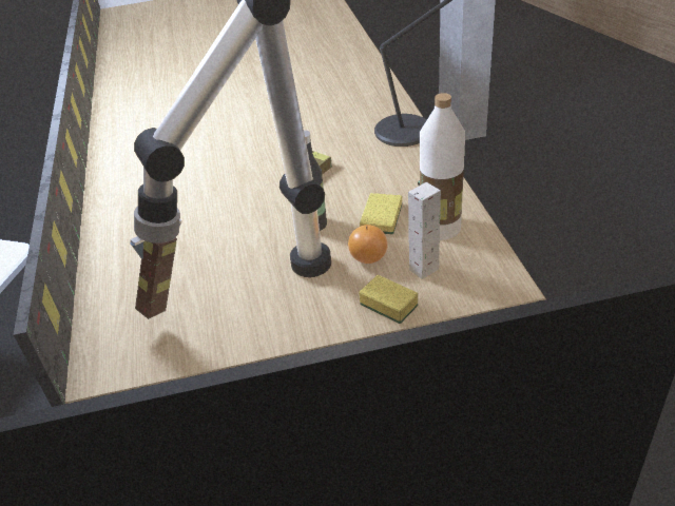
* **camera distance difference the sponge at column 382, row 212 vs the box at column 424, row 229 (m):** 0.22
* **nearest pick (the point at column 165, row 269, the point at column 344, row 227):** point at column 165, row 269
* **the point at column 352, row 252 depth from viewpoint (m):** 1.44
